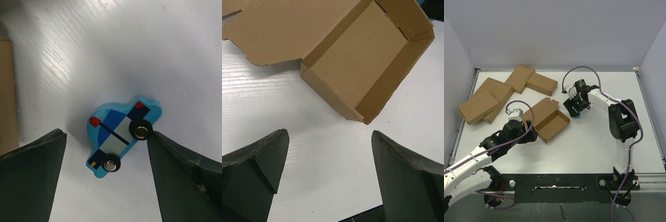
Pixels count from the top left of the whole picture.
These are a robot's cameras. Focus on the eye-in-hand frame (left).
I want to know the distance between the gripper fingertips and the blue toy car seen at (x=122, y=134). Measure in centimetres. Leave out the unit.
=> 1.7
